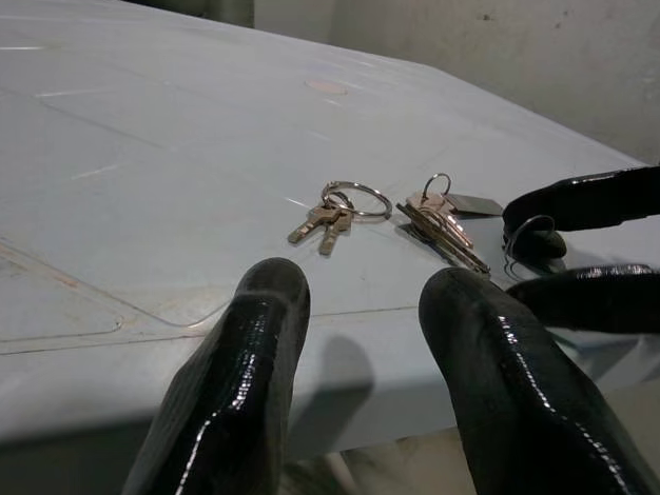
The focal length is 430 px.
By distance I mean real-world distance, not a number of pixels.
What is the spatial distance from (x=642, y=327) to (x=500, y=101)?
0.71m

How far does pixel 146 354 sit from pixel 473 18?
3.575ft

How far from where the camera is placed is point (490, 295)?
0.08m

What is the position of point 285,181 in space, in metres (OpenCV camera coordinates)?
(-0.026, -0.039, 0.253)

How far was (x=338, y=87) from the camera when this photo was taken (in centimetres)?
51.7

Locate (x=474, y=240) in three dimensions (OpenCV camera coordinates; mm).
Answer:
(82, -4, 242)

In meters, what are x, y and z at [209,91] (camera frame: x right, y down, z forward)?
(-0.107, -0.139, 0.382)

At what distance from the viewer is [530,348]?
0.217 ft

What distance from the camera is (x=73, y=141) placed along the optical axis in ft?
0.78

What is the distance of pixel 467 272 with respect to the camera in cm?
9.5

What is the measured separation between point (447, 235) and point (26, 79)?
0.30m

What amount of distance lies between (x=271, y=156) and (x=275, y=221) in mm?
84

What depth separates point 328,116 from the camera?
15.66 inches

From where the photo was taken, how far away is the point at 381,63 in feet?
2.63

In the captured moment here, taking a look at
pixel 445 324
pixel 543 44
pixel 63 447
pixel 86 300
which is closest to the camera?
pixel 445 324

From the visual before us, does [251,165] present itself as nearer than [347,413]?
No

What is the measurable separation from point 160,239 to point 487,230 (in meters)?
0.18

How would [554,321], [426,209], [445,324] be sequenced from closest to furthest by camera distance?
[445,324], [554,321], [426,209]

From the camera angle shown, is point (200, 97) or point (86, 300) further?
point (200, 97)

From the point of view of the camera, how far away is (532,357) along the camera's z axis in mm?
64

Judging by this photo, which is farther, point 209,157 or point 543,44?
point 543,44

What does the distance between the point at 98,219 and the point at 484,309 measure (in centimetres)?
16.5

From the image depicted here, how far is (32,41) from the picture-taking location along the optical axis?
38.5cm
